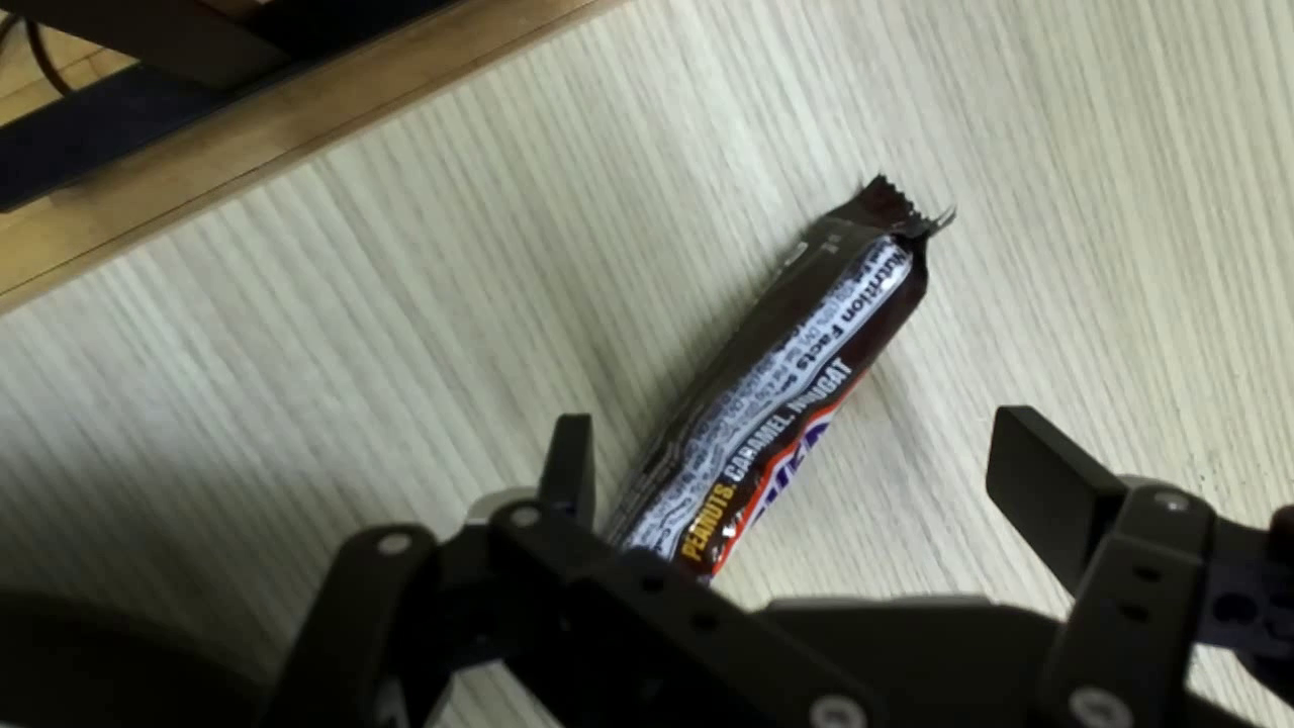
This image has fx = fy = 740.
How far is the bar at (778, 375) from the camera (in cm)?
17.2
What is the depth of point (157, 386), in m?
0.171
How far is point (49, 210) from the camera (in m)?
0.785
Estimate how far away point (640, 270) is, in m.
0.178
